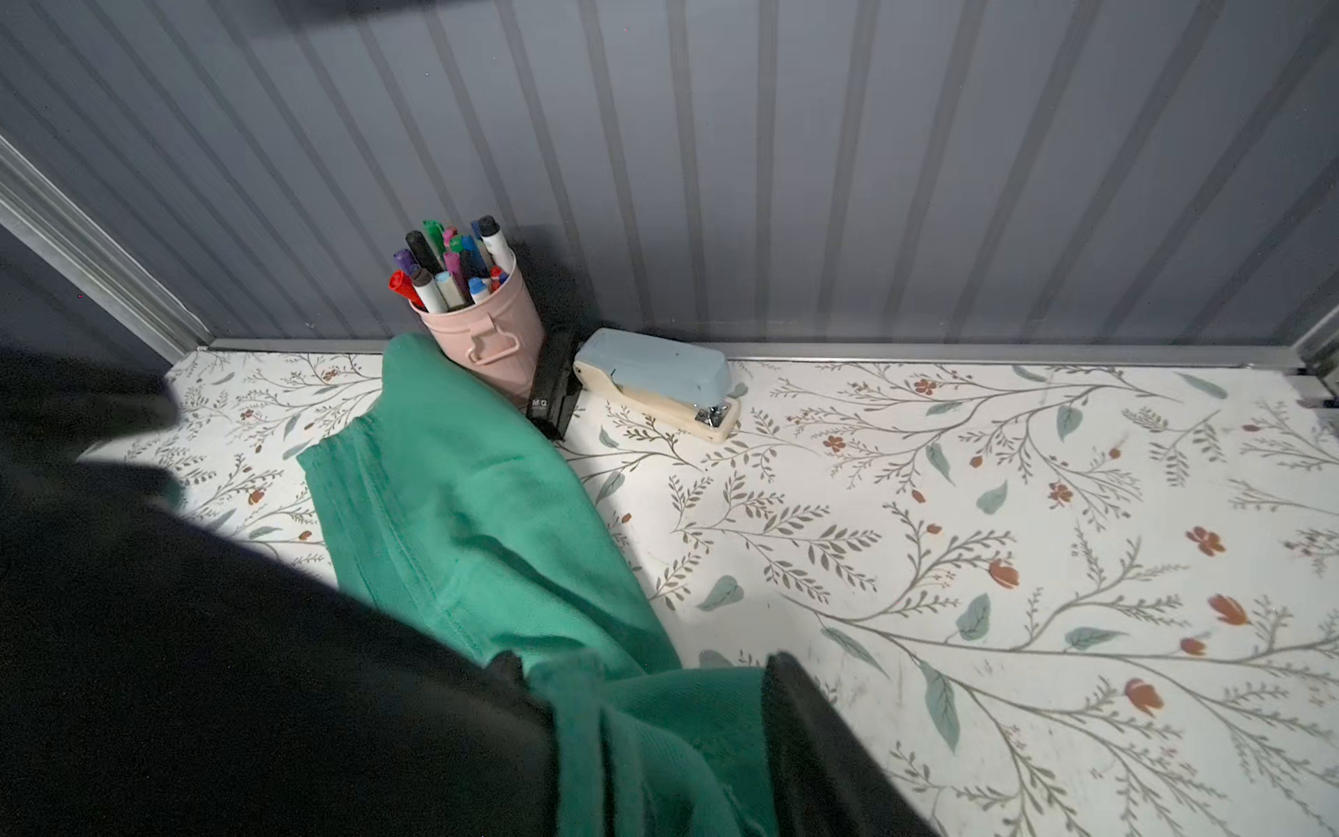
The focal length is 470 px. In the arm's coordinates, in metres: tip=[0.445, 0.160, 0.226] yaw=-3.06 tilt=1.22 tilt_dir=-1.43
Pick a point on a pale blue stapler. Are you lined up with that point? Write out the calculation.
Pale blue stapler: at (657, 376)
Spot straight below the gripper: (711, 802)
Offset right in the picture: about -0.019 m
Offset up in the picture: about 0.246 m
Picture right, in the arm's axes = (cos(yaw), sin(yaw)) = (cos(-3.06), sin(-3.06)) = (-0.997, -0.082)
Picture up, in the arm's axes = (-sin(yaw), cos(yaw)) = (0.082, -0.997)
Move = offset right * picture right + offset up * picture up = -0.019 * (-0.997, -0.082) + 0.246 * (0.082, -0.997) = (0.039, -0.244) m
New position = tip + move = (0.445, 0.160) + (0.039, -0.244) = (0.484, -0.084) m
Distance to move = sqrt(0.039^2 + (-0.244)^2) = 0.247 m
Lined up (within 0.02 m)? 0.247 >= 0.02, so no
